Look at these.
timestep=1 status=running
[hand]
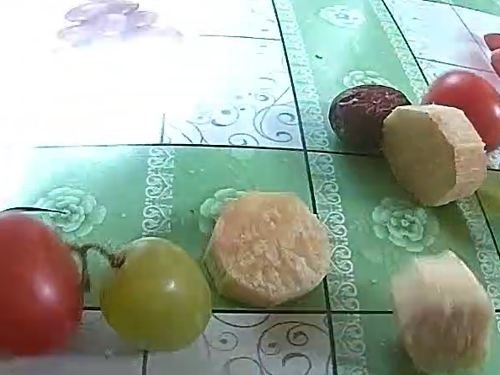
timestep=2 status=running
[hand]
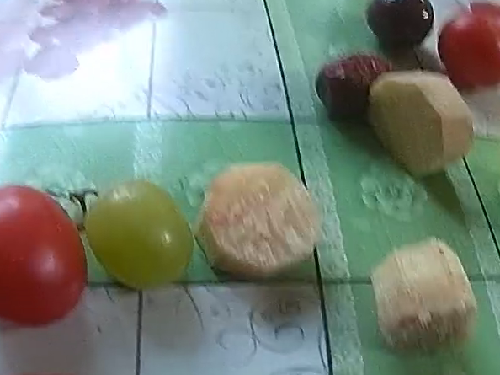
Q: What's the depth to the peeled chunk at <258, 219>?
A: Approximately 126 millimetres.
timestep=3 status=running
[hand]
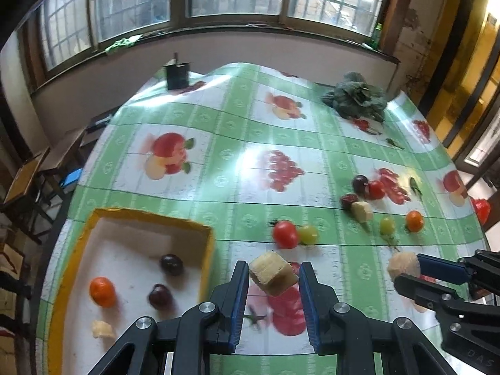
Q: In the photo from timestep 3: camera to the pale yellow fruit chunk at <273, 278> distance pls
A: Approximately 113 millimetres.
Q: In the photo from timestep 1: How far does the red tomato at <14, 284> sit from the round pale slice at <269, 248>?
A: Best guess: 61 millimetres.
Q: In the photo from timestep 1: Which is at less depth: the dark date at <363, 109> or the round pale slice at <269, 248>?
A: That would be the round pale slice.
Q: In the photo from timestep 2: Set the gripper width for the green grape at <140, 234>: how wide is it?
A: Best guess: 22 millimetres.
